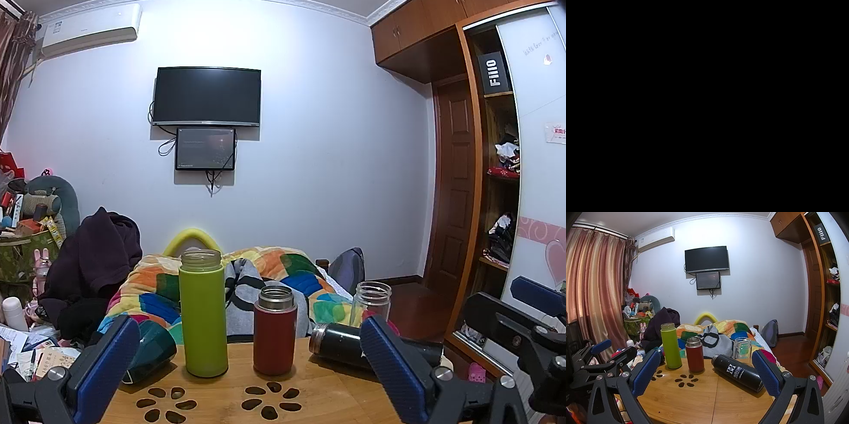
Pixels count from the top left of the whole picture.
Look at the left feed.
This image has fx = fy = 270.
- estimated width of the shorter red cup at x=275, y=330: 60 mm
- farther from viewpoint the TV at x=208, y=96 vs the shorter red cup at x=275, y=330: the TV
